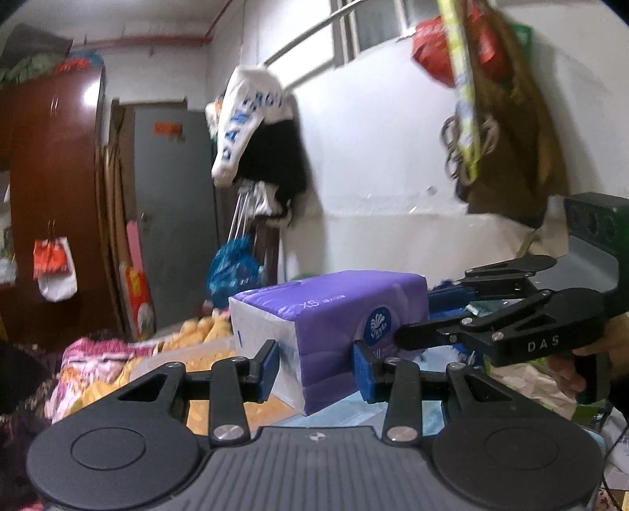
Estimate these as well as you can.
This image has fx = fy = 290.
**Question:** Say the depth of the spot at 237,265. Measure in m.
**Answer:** 1.55

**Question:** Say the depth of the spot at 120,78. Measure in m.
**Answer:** 1.80

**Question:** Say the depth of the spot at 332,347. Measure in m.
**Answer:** 0.16

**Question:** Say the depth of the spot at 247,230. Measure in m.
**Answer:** 1.80

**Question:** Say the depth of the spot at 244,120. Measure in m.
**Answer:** 1.02

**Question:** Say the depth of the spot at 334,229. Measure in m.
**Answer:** 1.25

